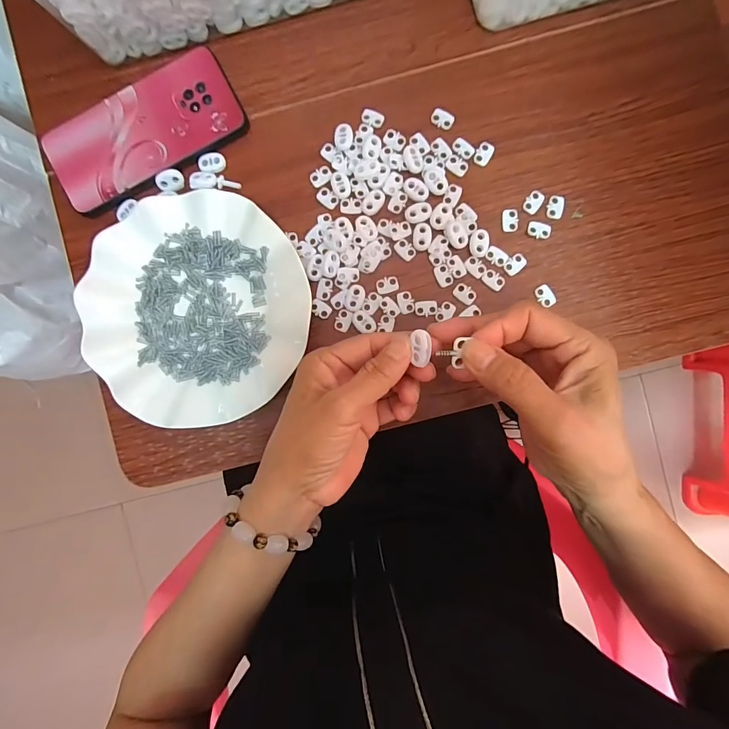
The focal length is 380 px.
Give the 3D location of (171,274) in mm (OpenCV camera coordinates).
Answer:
(-165, -77, 327)

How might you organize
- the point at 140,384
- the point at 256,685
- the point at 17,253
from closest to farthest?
the point at 256,685 → the point at 140,384 → the point at 17,253

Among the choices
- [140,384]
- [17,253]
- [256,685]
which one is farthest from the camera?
[17,253]

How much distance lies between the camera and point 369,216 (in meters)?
0.324

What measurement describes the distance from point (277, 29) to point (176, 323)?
10.67 inches

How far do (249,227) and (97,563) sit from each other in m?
1.578

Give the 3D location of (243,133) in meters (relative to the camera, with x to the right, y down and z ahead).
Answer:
(-0.104, -0.200, 0.330)

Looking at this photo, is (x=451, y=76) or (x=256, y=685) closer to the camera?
(x=256, y=685)

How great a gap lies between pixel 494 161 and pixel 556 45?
11.3 centimetres

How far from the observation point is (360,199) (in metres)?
0.326

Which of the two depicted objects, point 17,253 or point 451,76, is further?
point 17,253

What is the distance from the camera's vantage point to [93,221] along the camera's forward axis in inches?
12.98

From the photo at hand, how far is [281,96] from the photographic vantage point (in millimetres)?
332

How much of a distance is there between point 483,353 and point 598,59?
311mm

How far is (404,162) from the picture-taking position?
1.054 feet

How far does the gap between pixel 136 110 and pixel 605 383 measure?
1.337 ft

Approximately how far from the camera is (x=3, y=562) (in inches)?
43.50

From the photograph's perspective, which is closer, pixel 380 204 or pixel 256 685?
pixel 256 685

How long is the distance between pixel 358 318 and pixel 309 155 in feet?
0.479

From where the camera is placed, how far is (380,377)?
0.222 metres

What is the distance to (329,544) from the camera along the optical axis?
0.313 meters

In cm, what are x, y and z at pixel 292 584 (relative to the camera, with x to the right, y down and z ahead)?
(-5.5, 16.7, 29.0)

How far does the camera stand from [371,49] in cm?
32.7
